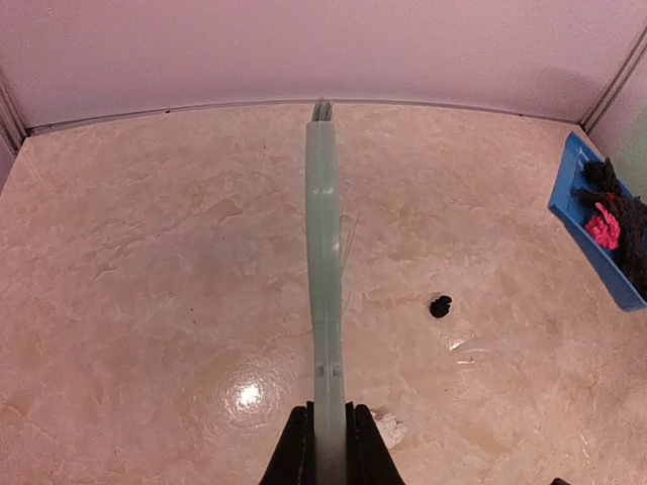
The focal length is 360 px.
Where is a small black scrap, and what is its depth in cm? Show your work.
Location: (442, 306)
Endpoints: (431, 315), (449, 297)
Size in the image = √((449 − 431)² + (315 − 297)²) = 25 px
Physical size ≈ 2.6 cm
Depth = focal length × physical size ÷ size in the image = 360 × 2.6 ÷ 25 = 37.4 cm
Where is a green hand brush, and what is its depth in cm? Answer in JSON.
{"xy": [324, 254], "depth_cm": 10.1}
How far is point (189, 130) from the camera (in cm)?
44.7
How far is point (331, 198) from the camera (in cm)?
10.2
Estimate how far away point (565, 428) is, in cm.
29.2
